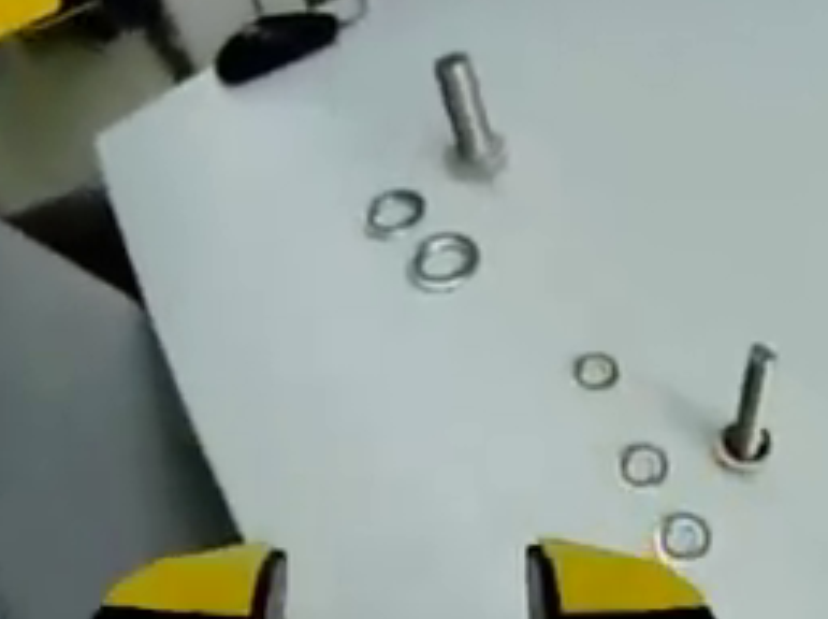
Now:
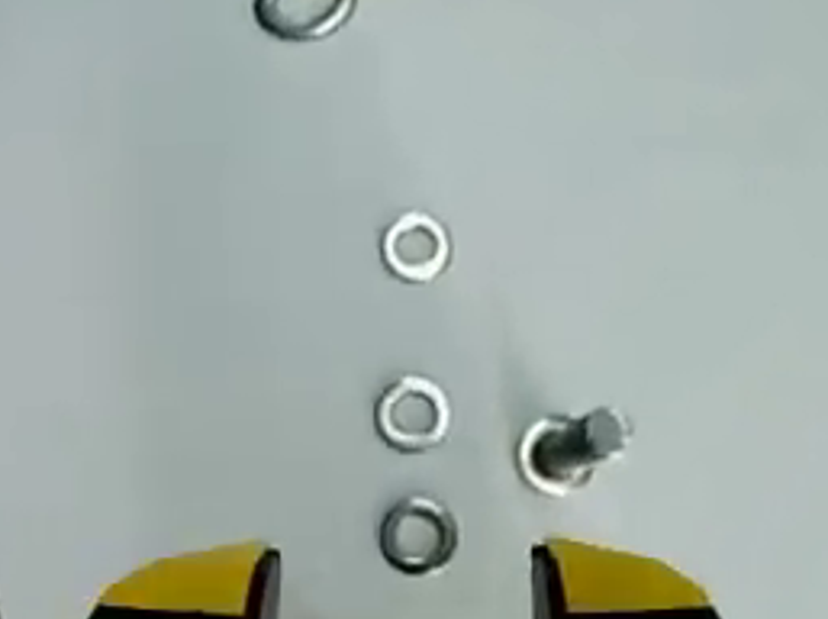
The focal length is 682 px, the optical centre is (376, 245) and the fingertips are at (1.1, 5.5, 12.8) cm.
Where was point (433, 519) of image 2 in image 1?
[693, 518]
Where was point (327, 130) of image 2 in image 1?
[500, 331]
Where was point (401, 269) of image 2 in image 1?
[590, 386]
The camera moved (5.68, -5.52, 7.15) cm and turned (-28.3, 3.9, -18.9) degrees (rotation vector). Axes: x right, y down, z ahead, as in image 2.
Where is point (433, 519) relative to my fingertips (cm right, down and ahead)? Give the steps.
In image 1: (693, 518)
Lens distortion: too large to triangulate
Depth ≈ 15.9 cm
Right of the camera ≈ 1.4 cm
Down from the camera ≈ 6.8 cm
Offset = (right, down, depth) - fingertips = (1.4, 6.8, 15.9) - (1.1, 5.5, 12.8) = (0.3, 1.3, 3.1) cm
Would the fingertips close on that exact spot? no
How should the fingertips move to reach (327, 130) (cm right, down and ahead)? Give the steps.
In image 1: (500, 331)
Lens distortion: small
With the camera's turn undone = (500, 331) rotated by (28.3, -3.9, 18.9) degrees = (479, 20)
Disparity in x = 479 - 327 = 152 px
Pixels from centre = 479 - 376 = 103 px
Depth = (focal length × move right - pixels from centre × move ahead) / disparity = (682 × 5.68 - 103 × 7.15) / 152 = (3873.76 - 736.45) / 152 = 3137.31 / 152 = 20.6 cm
Right of the camera = (x - centre x) × depth / focal length = (327 - 376) × 20.6 / 682 = -1.5 cm
Down from the camera = (y - centre y) × depth / focal length = (130 - 245) × 20.6 / 682 = -3.5 cm
Offset = (right, down, depth) - fingertips = (-1.5, -3.5, 20.6) - (1.1, 5.5, 12.8) = (-2.6, -9.0, 7.8) cm
Would the fingertips close on that exact spot? no
